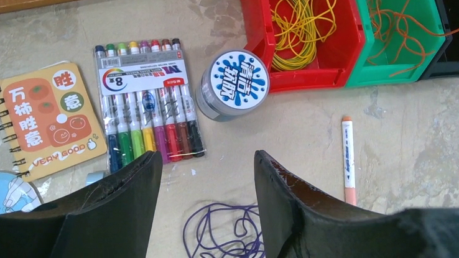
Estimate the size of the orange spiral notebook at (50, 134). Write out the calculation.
Physical size ≈ 10.4 cm
Edges: (27, 73), (64, 168)
Size in the image = √((64 − 27)² + (168 − 73)²) = 102 px
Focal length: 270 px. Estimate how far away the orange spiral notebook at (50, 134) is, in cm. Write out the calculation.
Depth = focal length × physical size ÷ size in the image = 270 × 10.4 ÷ 102 = 27.5 cm
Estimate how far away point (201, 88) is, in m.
0.273
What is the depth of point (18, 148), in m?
0.253
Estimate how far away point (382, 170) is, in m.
0.365
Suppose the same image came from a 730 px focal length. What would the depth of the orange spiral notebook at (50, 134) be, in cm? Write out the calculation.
Depth = focal length × physical size ÷ size in the image = 730 × 10.4 ÷ 102 = 74.4 cm
